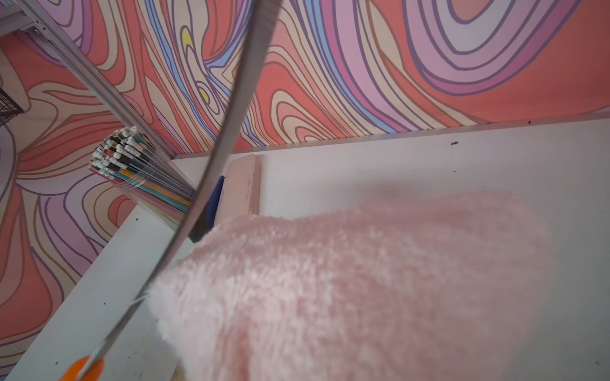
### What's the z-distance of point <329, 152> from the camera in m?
Approximately 0.427m.

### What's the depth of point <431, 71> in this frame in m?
That's 0.343m.

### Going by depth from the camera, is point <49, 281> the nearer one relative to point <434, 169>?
No.

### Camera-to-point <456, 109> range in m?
0.372m or so.

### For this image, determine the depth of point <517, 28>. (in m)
Somewhere near 0.288m.

